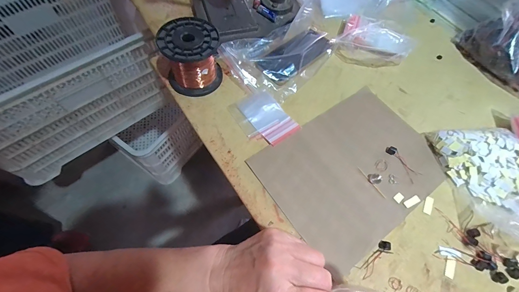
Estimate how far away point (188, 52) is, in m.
0.392
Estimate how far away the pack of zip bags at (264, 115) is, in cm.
42.8
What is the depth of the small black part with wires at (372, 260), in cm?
33.2
